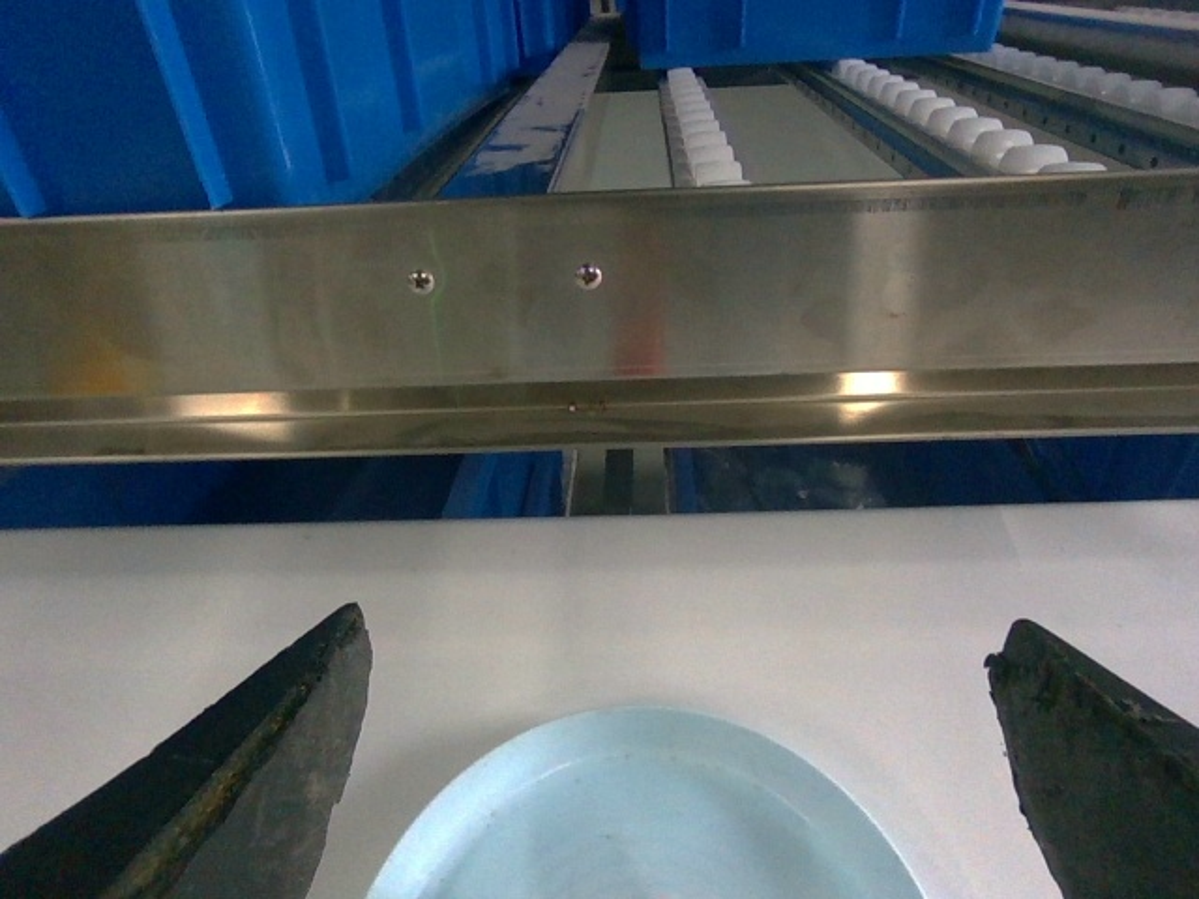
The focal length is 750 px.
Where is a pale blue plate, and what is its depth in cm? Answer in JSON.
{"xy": [622, 804], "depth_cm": 26.1}
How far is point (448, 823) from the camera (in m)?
0.25
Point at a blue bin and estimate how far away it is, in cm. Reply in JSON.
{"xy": [677, 32], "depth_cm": 65.5}
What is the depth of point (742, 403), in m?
0.29
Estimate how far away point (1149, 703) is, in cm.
8.6
